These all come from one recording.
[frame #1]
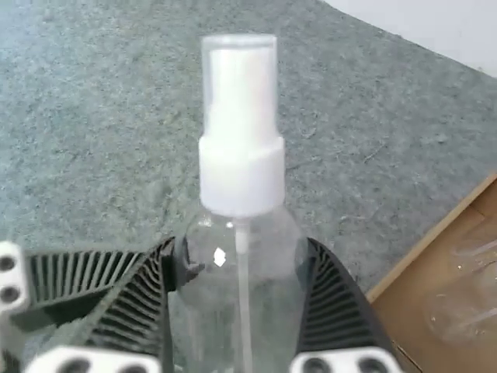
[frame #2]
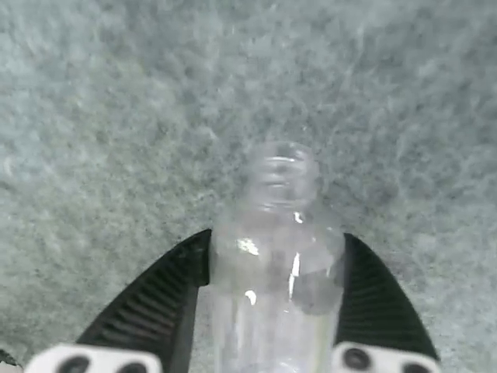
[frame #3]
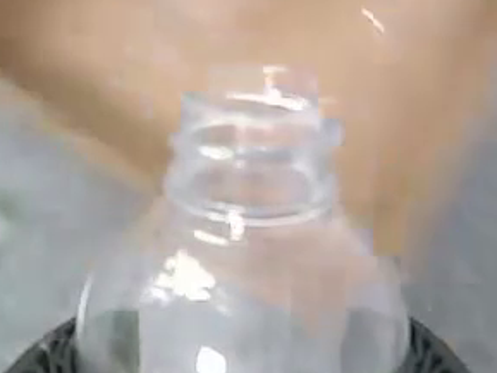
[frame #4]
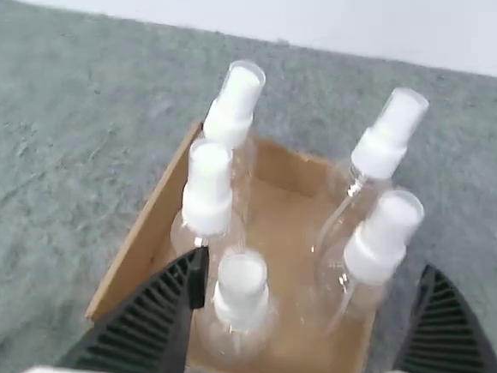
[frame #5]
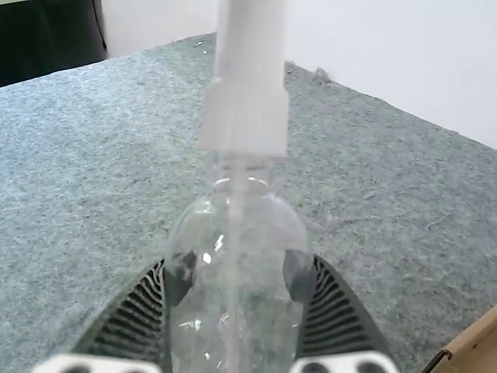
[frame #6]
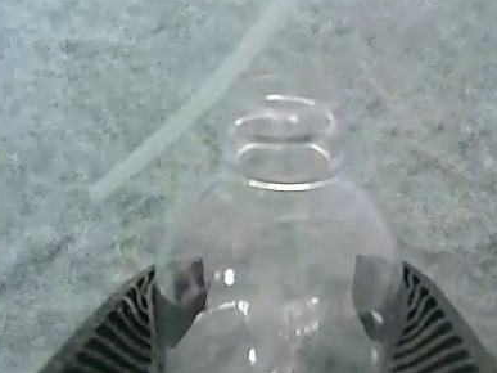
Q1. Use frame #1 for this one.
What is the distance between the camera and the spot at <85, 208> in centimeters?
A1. 32.0 centimetres.

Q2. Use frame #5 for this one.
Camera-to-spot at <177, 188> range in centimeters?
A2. 32.3 centimetres.

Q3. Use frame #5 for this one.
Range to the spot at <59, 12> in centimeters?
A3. 91.4 centimetres.

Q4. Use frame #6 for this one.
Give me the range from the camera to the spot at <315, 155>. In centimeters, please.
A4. 25.0 centimetres.

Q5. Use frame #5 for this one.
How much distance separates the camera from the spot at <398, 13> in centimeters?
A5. 40.4 centimetres.

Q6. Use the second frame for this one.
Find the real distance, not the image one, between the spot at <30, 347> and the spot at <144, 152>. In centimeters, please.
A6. 12.5 centimetres.

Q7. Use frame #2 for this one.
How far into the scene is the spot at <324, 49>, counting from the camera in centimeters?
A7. 10.5 centimetres.

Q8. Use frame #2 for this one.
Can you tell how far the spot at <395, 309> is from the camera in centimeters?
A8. 9.3 centimetres.

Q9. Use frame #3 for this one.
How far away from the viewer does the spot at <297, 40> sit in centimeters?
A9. 30.0 centimetres.

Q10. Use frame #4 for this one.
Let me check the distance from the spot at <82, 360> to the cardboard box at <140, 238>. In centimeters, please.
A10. 21.4 centimetres.

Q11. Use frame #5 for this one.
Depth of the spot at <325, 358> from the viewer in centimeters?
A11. 7.7 centimetres.

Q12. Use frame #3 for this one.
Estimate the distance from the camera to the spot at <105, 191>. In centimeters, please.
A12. 27.5 centimetres.

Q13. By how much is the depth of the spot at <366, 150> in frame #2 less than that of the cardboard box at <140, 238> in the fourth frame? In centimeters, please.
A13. 17.4 centimetres.

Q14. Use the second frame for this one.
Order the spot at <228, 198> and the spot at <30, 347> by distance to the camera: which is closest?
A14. The spot at <228, 198>.

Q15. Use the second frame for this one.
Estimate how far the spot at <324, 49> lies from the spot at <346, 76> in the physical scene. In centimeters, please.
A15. 1.1 centimetres.

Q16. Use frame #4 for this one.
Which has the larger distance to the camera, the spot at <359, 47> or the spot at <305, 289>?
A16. The spot at <359, 47>.

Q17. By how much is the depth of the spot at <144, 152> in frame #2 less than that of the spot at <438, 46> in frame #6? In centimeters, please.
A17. 19.4 centimetres.

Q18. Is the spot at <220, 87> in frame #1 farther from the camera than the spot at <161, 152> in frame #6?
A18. No.

